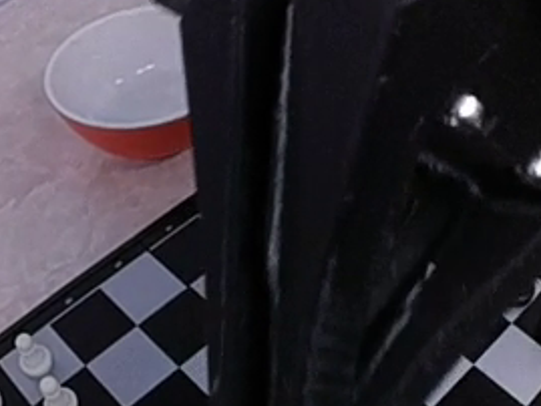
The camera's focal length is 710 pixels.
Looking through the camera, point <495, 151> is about 9.5 centimeters away.
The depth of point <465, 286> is 10.4 centimeters.
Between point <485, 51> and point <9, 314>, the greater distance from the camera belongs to point <9, 314>.
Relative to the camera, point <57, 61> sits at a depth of 41.1 centimeters.
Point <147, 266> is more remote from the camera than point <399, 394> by 25.1 centimeters.
